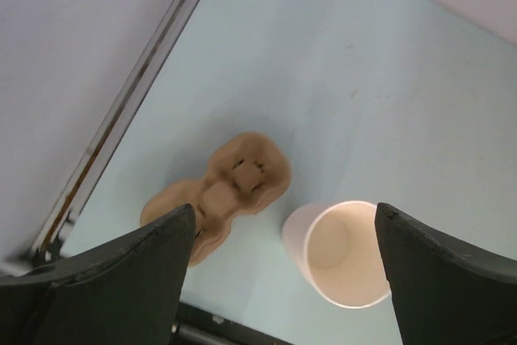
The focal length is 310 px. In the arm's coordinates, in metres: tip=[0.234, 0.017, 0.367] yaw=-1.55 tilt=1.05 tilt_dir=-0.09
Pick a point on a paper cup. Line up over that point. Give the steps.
Paper cup: at (329, 238)
Going straight down, the gripper lands at: (246, 220)
Error right in the image ≈ 0.093 m
Error up in the image ≈ -0.025 m
Image right, in the arm's axes = (cos(yaw), sin(yaw)) = (cos(-1.55), sin(-1.55)) = (0.021, -1.000)
Image up, in the arm's axes = (-sin(yaw), cos(yaw)) = (1.000, 0.021)
Move = error right * image right + error up * image up = 0.093 * (0.021, -1.000) + (-0.025) * (1.000, 0.021) = (-0.023, -0.094) m
Goal = tip + move = (0.234, 0.017) + (-0.023, -0.094) = (0.211, -0.077) m
Distance to move = sqrt((-0.023)^2 + (-0.094)^2) = 0.097 m
Already lined up (within 0.02 m)? 0.097 >= 0.02, so no
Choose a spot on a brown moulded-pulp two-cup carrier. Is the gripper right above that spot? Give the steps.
Brown moulded-pulp two-cup carrier: at (245, 180)
Going straight down, the gripper lands at: (246, 220)
Error right in the image ≈ -0.005 m
Error up in the image ≈ 0.061 m
Image right, in the arm's axes = (cos(yaw), sin(yaw)) = (cos(-1.55), sin(-1.55)) = (0.021, -1.000)
Image up, in the arm's axes = (-sin(yaw), cos(yaw)) = (1.000, 0.021)
Move = error right * image right + error up * image up = -0.005 * (0.021, -1.000) + 0.061 * (1.000, 0.021) = (0.061, 0.006) m
Goal = tip + move = (0.234, 0.017) + (0.061, 0.006) = (0.295, 0.023) m
Distance to move = sqrt(0.061^2 + 0.006^2) = 0.061 m
Lined up (within 0.02 m)? 0.061 >= 0.02, so no
